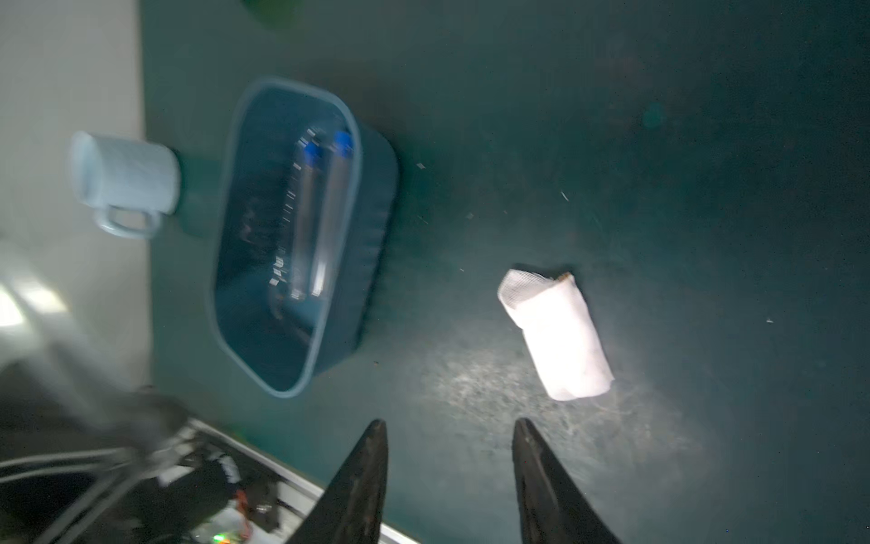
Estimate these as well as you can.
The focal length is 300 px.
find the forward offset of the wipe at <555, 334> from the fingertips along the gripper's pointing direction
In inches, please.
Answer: 4.4
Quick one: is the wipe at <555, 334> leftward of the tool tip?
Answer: nope
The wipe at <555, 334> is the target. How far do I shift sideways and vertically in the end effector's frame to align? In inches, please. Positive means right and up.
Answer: (2.9, -1.9)
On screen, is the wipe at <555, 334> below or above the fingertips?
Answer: above
